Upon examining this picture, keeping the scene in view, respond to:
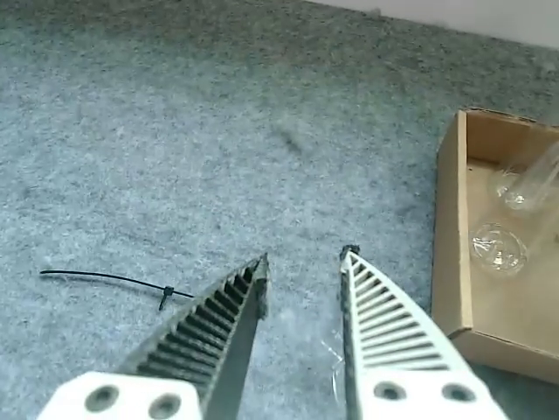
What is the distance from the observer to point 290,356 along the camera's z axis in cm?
21.0

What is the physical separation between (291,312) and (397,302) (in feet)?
0.41

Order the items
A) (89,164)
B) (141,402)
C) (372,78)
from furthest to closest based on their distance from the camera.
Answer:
1. (372,78)
2. (89,164)
3. (141,402)

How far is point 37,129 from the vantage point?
0.938 ft

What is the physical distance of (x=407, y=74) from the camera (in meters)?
0.34

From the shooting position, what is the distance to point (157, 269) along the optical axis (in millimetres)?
233

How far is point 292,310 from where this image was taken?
0.22 m

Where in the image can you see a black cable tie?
(168, 290)

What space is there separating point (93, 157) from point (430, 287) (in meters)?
0.24

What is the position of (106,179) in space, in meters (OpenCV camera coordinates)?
(-0.117, -0.020, 0.265)

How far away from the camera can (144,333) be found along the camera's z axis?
213 millimetres

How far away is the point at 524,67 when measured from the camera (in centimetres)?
35.4

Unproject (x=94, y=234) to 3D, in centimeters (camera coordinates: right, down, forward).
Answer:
(-11.4, 1.5, 24.3)

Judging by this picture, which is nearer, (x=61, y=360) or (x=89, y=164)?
(x=61, y=360)

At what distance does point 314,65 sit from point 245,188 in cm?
14.3

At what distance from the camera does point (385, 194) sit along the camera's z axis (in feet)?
0.89

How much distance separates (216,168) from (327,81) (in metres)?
0.13

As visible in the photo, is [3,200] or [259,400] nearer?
[259,400]
